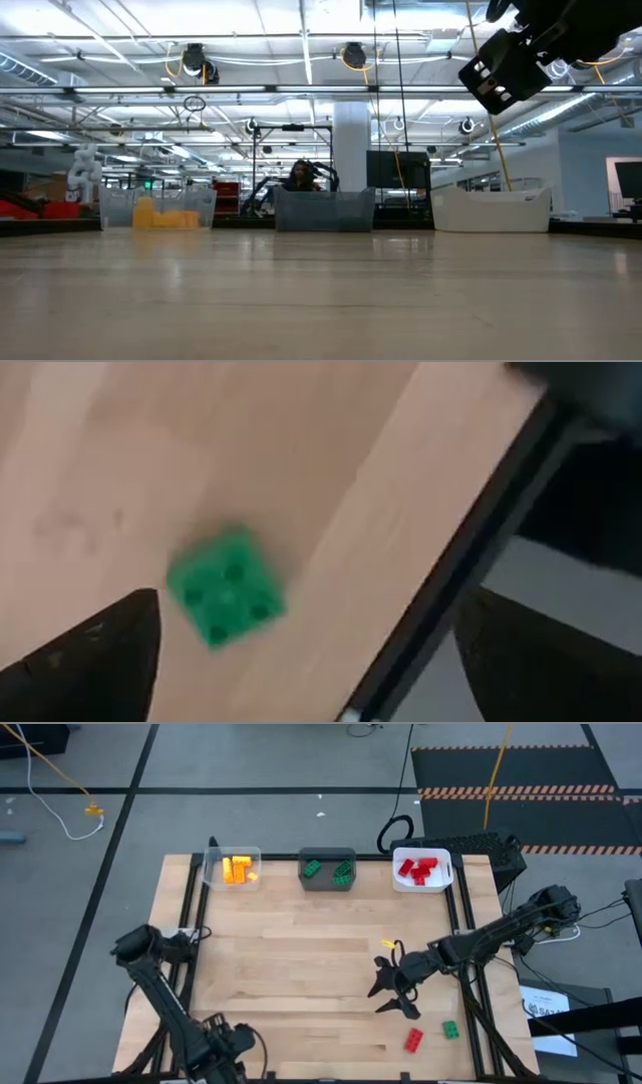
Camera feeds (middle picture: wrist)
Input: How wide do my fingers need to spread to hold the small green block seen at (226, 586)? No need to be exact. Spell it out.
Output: Three centimetres
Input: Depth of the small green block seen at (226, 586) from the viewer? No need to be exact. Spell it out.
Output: Nineteen centimetres
